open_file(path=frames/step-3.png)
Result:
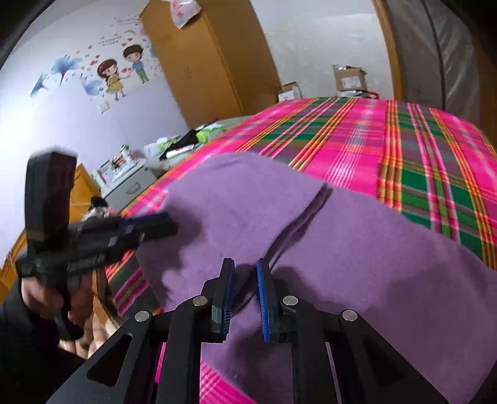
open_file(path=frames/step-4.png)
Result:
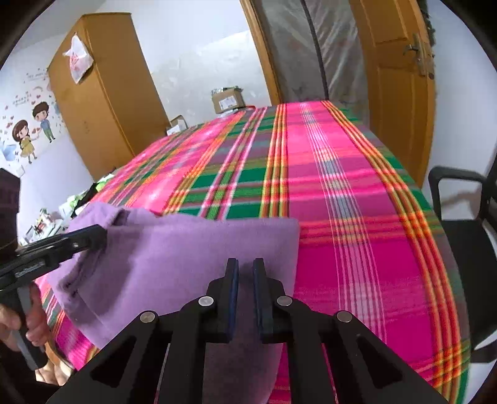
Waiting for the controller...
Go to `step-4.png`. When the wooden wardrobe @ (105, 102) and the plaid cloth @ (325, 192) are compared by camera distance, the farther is the wooden wardrobe.
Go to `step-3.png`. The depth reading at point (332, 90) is 114.5 cm.
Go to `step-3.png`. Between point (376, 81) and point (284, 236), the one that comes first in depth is point (284, 236).
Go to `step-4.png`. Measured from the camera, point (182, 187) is 29.4 cm away.
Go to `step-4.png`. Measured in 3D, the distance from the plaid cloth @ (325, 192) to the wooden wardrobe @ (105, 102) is 149.5 cm.
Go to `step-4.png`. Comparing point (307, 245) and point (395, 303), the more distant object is point (307, 245).
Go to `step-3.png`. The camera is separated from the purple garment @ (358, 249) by 12.6 cm.
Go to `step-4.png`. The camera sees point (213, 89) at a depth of 128.5 cm.
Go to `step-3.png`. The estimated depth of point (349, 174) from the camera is 21.2 cm.
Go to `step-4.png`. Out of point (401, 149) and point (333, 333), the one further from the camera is point (401, 149).
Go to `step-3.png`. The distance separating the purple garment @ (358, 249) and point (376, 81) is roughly 142.6 cm.
